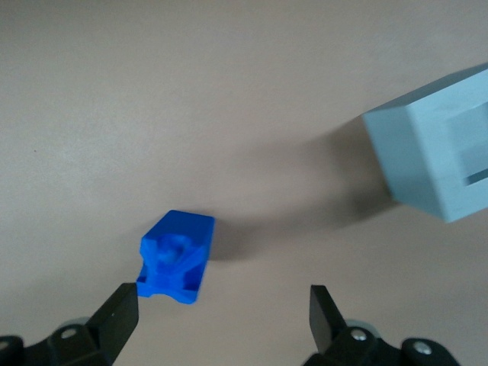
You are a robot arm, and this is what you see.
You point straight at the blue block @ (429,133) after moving 13 cm right and 8 cm up.
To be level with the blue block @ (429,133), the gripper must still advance 6 cm.
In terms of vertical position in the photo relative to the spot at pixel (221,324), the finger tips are further up.
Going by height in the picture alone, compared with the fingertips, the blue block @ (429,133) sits higher.
